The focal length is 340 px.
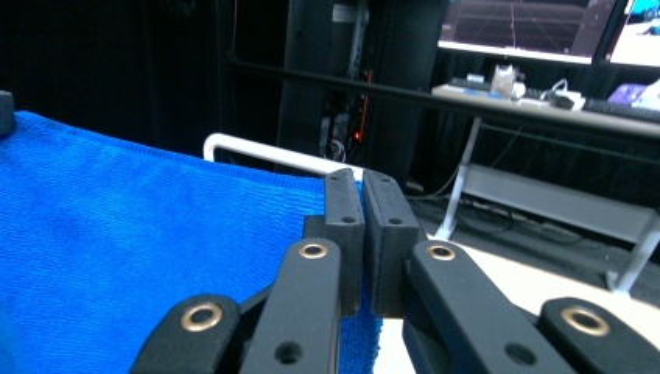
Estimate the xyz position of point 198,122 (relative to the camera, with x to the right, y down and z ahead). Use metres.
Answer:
(-0.581, -0.293, 1.505)

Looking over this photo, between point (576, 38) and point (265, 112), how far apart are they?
126.9 centimetres

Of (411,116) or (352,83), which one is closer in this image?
(352,83)

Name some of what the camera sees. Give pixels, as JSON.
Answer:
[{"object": "rail", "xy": [265, 155]}, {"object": "cloth", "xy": [140, 226]}]

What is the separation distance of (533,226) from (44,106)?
2242 millimetres

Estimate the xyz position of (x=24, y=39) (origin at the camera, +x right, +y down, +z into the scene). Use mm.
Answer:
(-884, -430, 976)

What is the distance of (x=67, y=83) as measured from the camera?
108.9cm

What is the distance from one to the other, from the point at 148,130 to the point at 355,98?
46.64 inches

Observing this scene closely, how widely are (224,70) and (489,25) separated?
3.622 ft

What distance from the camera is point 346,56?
1991 mm

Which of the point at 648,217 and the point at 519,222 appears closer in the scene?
the point at 648,217

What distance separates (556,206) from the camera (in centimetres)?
145.2

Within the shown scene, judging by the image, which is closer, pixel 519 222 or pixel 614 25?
pixel 614 25

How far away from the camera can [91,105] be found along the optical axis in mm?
1158

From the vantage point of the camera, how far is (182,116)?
1.44 m

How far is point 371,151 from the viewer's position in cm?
213.5

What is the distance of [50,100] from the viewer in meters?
1.07

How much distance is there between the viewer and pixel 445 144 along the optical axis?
1.95 metres
